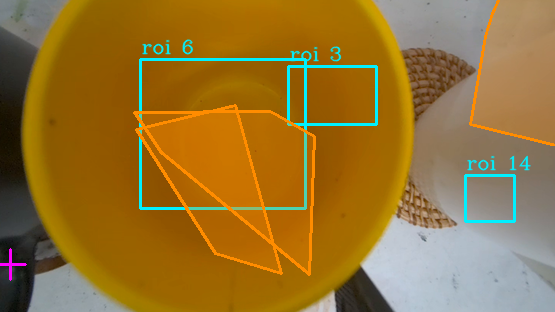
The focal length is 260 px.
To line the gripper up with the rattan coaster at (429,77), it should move 10.5 cm right and 3.5 cm up.
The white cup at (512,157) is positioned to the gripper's right.
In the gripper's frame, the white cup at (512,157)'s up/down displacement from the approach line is 4.2 cm up.
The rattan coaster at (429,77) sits 17.0 cm from the camera.
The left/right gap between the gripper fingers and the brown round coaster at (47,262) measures 11.3 cm left.
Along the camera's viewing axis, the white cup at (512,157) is 8.0 cm out.
